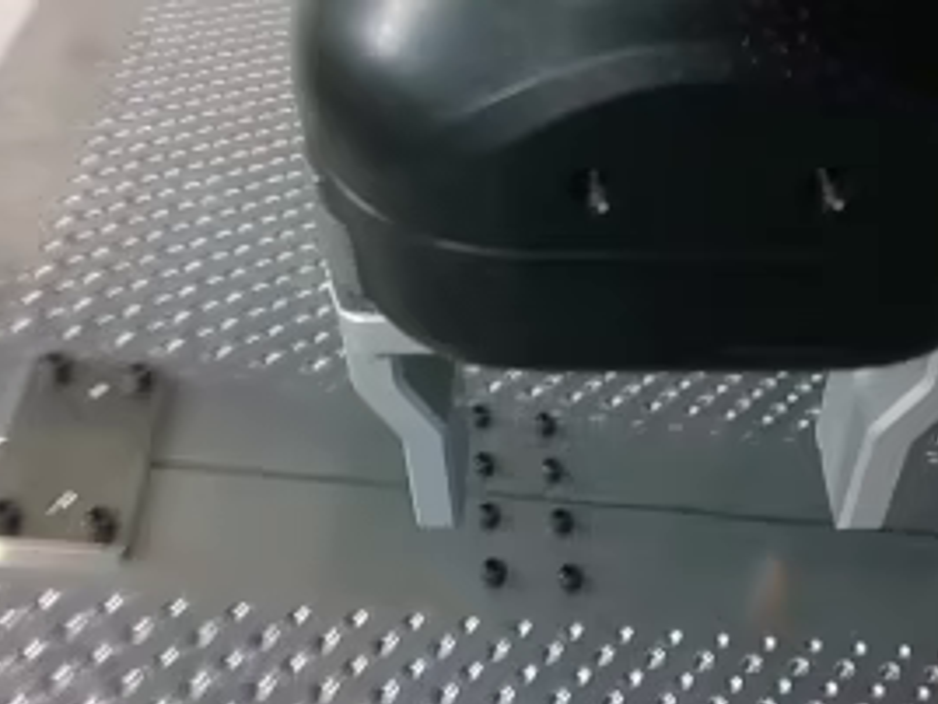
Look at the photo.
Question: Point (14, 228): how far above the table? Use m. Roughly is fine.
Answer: approximately 0.00 meters

